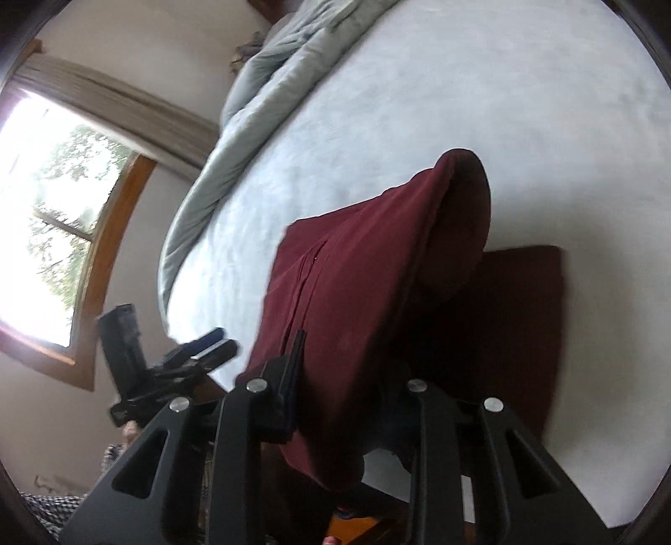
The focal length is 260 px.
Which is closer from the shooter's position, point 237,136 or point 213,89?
point 237,136

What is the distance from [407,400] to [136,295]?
1.63 m

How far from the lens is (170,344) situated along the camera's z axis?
51.54 inches

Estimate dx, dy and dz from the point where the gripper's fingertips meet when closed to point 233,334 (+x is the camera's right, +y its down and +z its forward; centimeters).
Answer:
(-20.6, 7.8, 35.4)

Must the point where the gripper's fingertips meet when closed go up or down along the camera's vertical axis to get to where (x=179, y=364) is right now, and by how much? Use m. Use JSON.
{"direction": "down", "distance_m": 0.076}

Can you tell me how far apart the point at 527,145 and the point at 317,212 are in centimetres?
32.8

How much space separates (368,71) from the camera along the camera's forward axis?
1.578ft

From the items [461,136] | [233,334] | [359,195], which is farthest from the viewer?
[233,334]

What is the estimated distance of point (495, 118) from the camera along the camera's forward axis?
23.0 centimetres

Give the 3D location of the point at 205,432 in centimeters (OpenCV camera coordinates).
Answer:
(-4.0, 4.8, 6.1)

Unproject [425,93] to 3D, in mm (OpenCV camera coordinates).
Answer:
(150, -306, 328)

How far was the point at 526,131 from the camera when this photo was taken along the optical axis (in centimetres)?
19.7

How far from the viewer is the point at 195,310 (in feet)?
2.22

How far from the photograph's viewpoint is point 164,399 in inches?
7.47

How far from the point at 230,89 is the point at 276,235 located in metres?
1.62

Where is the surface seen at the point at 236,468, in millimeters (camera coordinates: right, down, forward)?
(-24, 45, 46)

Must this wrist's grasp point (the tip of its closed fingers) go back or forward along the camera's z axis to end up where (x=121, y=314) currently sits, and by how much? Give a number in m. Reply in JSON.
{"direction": "forward", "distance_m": 0.081}

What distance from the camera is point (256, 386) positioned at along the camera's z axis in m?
0.08

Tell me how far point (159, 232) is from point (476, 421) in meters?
1.64

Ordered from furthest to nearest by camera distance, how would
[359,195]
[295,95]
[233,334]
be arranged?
[295,95], [233,334], [359,195]

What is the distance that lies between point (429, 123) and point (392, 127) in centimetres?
7.2

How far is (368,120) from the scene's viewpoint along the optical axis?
410mm

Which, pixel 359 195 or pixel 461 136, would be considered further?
pixel 359 195

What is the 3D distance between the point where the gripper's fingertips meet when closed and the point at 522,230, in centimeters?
19.4

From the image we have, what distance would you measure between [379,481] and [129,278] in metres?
1.59

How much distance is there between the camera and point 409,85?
1.193 ft
